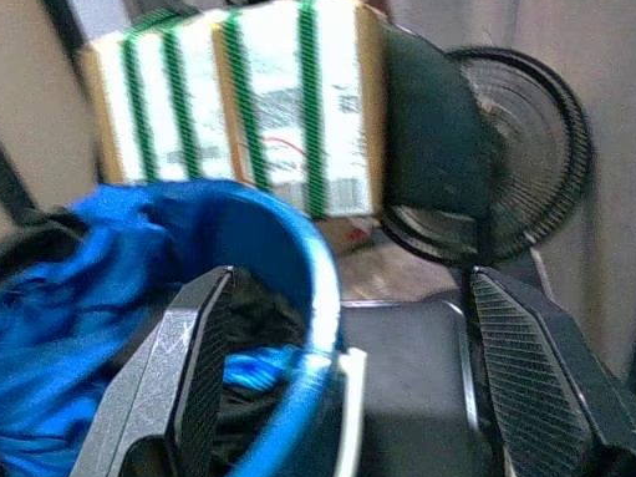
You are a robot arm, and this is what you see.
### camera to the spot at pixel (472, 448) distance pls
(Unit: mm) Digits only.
527

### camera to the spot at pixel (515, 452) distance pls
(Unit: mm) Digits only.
91

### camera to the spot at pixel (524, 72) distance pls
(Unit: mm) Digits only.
692

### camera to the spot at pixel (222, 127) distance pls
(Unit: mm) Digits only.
413

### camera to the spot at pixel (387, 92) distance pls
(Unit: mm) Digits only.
463

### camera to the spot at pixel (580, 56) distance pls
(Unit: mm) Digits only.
657

